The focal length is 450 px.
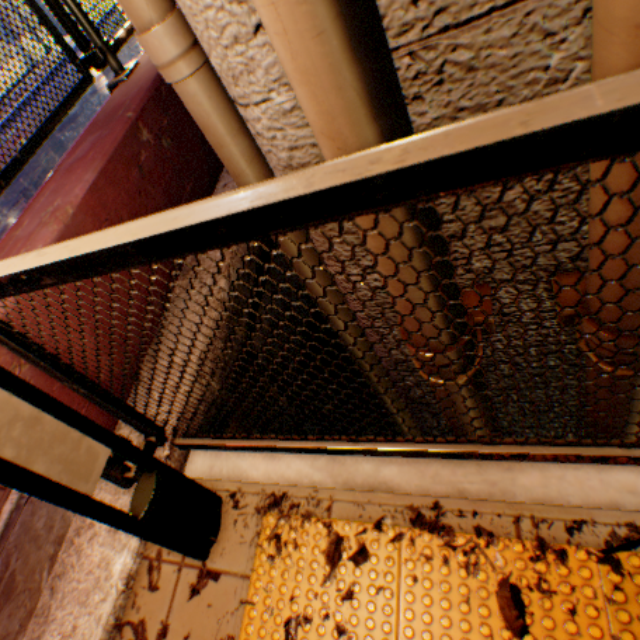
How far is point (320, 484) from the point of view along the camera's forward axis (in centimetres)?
176

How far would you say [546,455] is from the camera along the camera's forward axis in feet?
4.69

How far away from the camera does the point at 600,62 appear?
2.78 feet

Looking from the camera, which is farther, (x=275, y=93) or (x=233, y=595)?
(x=233, y=595)

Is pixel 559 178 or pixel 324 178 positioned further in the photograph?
pixel 559 178

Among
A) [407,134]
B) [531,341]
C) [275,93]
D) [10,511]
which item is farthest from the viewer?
[10,511]

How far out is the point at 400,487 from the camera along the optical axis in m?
1.65

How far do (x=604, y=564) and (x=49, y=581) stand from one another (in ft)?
6.40

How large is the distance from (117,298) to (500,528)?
1.91 m

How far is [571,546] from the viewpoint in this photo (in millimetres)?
1307

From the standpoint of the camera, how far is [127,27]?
3.37 meters

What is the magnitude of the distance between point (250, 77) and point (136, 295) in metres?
1.48

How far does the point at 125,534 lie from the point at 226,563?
1.55 feet

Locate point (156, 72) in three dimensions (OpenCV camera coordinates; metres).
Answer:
(-1.08, -1.63, 2.78)

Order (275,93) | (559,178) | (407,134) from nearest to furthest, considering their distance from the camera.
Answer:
(407,134)
(275,93)
(559,178)

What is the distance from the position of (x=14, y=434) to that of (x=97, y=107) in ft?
28.7

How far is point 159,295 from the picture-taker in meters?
2.51

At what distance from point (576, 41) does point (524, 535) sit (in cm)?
128

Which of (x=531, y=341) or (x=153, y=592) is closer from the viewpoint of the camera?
(x=153, y=592)

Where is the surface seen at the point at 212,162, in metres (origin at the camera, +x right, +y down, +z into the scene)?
(-0.80, -1.15, 3.16)

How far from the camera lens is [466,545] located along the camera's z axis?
54.7 inches

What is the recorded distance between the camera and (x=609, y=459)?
1.39 m

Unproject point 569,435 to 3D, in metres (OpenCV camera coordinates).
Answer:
(1.40, 0.65, 2.79)
